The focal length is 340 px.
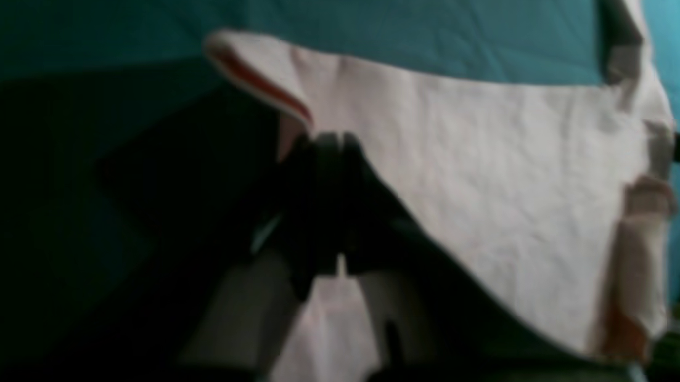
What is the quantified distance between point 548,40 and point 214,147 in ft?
1.053

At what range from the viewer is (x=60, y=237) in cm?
11.0

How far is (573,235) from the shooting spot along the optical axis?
0.348 m

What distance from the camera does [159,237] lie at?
128mm

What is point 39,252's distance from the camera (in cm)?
10.7

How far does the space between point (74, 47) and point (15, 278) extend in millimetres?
81

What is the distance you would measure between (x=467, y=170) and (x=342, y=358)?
0.152m

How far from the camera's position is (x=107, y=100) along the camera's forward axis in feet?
0.386

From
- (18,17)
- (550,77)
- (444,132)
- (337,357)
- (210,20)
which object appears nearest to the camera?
(18,17)

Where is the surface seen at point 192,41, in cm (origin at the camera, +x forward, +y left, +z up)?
(13.5, 6.1, 6.2)

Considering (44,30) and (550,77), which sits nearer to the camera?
(44,30)

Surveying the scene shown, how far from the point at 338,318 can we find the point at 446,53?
18.3cm

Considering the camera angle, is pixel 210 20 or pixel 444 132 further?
pixel 444 132

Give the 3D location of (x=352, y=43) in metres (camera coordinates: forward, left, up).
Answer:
(0.182, -0.007, 0.081)

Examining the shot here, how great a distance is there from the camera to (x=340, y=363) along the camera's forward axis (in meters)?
0.182

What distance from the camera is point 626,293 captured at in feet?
1.379

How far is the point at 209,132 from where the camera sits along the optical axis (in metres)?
0.138

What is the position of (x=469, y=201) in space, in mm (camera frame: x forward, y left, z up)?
(247, -93, -8)

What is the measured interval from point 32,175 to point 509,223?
0.297m

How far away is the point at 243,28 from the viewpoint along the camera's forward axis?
0.147 m

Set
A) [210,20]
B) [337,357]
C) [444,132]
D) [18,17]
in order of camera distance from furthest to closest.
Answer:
1. [444,132]
2. [337,357]
3. [210,20]
4. [18,17]

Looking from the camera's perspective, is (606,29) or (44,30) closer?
(44,30)

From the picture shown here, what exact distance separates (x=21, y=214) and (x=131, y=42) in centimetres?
7.1
